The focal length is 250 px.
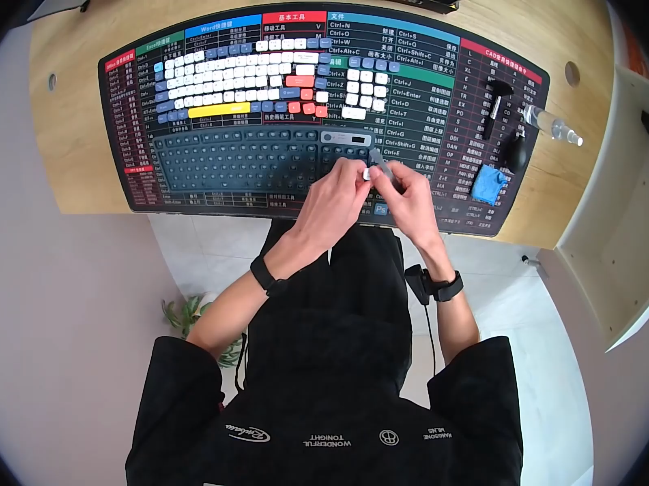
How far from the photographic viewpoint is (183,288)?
1998mm

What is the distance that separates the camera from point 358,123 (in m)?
0.364

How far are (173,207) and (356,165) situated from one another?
42.2cm

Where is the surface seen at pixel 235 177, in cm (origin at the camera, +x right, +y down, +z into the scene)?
(-16.1, -12.0, 42.3)

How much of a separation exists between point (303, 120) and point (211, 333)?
355mm

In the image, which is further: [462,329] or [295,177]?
[295,177]

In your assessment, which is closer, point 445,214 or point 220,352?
point 220,352

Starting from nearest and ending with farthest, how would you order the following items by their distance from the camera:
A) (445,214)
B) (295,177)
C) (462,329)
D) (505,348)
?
1. (505,348)
2. (462,329)
3. (295,177)
4. (445,214)

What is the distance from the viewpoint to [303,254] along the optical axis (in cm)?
33.0

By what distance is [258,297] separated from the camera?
33.7 cm

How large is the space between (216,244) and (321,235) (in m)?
1.488

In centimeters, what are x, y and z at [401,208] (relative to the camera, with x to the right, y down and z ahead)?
(10.3, -4.6, 31.7)

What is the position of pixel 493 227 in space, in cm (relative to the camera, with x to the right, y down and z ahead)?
(38.3, -3.8, 46.8)

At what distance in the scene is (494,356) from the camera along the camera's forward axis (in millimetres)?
272

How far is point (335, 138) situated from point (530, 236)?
558mm

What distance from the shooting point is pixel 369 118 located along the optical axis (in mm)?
353

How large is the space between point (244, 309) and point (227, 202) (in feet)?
0.793

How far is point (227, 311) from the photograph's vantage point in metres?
0.324

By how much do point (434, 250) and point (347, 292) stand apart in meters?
0.233

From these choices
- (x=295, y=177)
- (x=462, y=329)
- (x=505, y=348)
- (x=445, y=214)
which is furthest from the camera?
(x=445, y=214)

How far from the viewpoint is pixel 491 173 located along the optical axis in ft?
1.255

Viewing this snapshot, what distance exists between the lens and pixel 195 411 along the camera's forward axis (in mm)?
201
